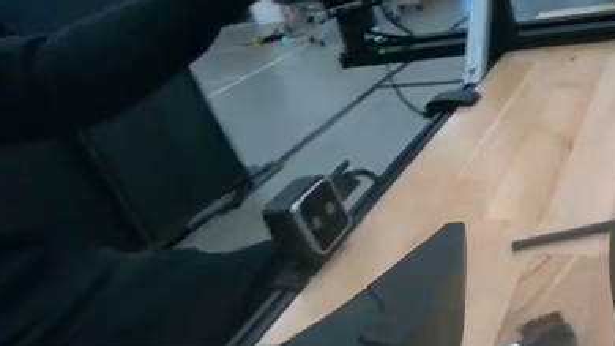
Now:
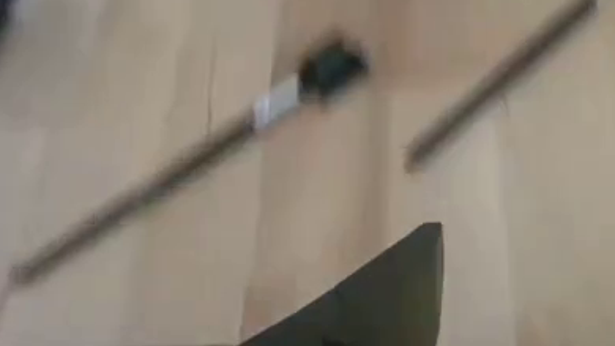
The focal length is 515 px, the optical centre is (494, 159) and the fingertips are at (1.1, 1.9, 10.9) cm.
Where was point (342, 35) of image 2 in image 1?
[561, 312]
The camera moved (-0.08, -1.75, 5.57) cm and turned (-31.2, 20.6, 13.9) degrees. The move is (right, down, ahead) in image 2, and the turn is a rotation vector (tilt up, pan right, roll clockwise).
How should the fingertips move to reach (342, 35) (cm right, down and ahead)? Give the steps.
In image 1: (561, 312)
Lens distortion: small
Corrected for the turn = (561, 312) rotated by (31.2, -20.6, -13.9) degrees = (371, 27)
Disparity in x = 371 - 342 = 29 px
Pixels from centre = 371 - 494 = -123 px
Depth = (focal length × move right - pixels from centre × move ahead) / disparity = (515 × (-0.08) - (-123) × 5.57) / 29 = (-41.2 - (-685.11)) / 29 = 643.91 / 29 = 22.2 cm
Right of the camera = (x - centre x) × depth / focal length = (342 - 494) × 22.2 / 515 = -6.6 cm
Down from the camera = (y - centre y) × depth / focal length = (35 - 159) × 22.2 / 515 = -5.3 cm
Offset = (right, down, depth) - fingertips = (-6.6, -5.3, 22.2) - (1.1, 1.9, 10.9) = (-7.7, -7.2, 11.3) cm
Is that point where the fingertips would close? no
